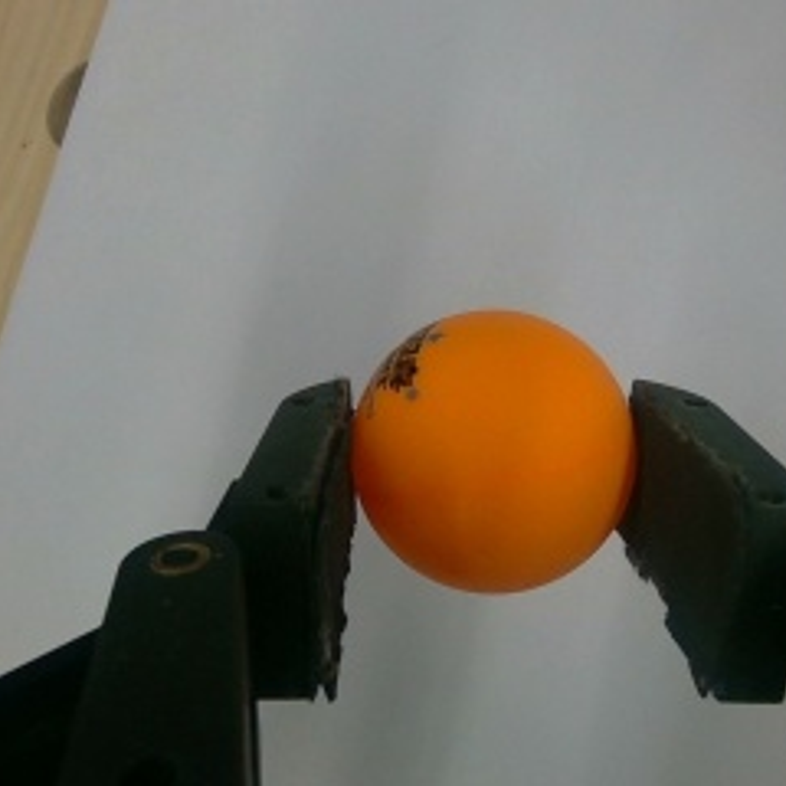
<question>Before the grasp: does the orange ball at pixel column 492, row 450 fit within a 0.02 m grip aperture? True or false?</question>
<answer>False.</answer>
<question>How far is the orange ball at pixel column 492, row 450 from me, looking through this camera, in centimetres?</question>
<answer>~7.7 cm.</answer>
